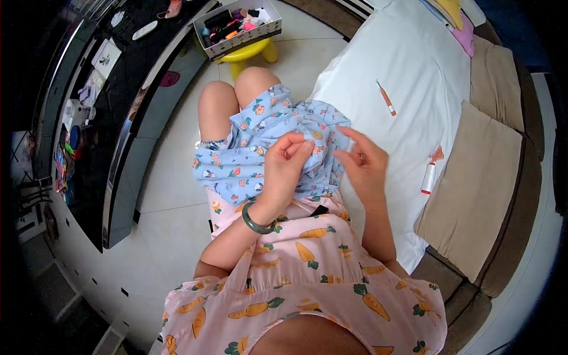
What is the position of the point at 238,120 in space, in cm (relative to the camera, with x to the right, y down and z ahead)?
(-11.1, -11.0, 37.9)

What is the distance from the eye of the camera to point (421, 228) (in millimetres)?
564

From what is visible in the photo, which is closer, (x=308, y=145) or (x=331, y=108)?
(x=308, y=145)

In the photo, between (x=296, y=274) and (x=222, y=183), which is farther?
(x=222, y=183)

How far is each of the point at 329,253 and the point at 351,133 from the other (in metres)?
0.209

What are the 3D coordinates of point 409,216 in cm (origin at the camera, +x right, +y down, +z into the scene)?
(44.1, 17.0, 55.2)

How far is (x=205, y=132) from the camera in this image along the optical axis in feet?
1.262

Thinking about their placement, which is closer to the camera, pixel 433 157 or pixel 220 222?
pixel 220 222

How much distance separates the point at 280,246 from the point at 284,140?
20.9 cm

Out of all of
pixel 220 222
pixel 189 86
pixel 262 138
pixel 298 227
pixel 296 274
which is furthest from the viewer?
pixel 189 86

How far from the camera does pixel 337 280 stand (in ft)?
0.771

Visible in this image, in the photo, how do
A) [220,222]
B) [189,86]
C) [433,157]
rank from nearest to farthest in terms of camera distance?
[220,222]
[433,157]
[189,86]

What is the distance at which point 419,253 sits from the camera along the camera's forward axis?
0.603m

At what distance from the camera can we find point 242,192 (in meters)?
0.386

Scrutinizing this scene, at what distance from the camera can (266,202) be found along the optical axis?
284 mm

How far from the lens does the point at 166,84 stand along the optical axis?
2.560 ft

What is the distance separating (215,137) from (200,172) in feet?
0.289

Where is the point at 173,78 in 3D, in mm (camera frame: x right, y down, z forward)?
(-650, -517, 775)

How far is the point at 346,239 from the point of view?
326 millimetres

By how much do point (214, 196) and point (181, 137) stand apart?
55.1 centimetres

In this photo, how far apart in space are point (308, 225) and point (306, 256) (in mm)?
76

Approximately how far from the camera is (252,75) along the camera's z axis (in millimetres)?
371

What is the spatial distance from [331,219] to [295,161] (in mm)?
179
